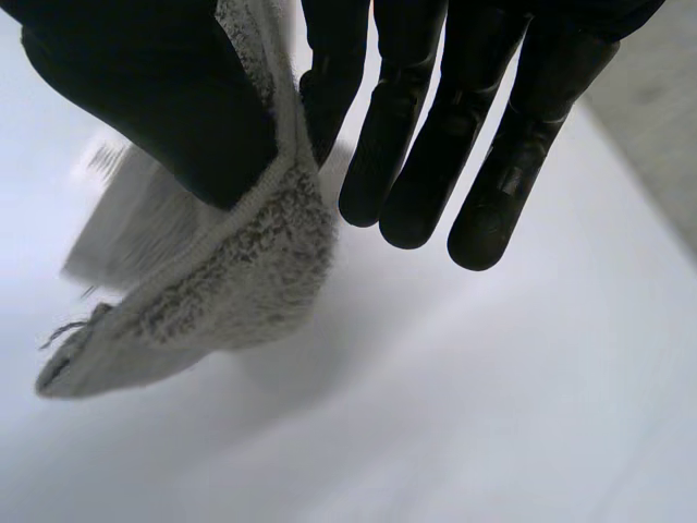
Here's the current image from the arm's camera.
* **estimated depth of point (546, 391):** 401 mm.
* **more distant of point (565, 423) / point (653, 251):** Point (653, 251).
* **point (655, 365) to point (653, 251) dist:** 174 mm.
